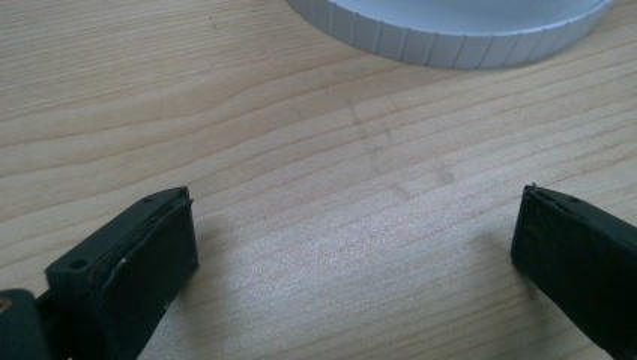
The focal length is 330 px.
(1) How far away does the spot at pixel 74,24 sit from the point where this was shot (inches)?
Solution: Approximately 6.2 inches.
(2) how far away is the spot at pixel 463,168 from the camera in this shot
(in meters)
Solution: That's 0.124 meters.
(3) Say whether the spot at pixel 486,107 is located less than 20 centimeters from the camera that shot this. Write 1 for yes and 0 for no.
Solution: 1
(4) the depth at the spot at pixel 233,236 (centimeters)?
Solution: The spot at pixel 233,236 sits about 11.4 centimeters away.
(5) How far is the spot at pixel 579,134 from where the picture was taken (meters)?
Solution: About 0.129 meters from the camera.
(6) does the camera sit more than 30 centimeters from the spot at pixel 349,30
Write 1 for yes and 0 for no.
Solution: 0
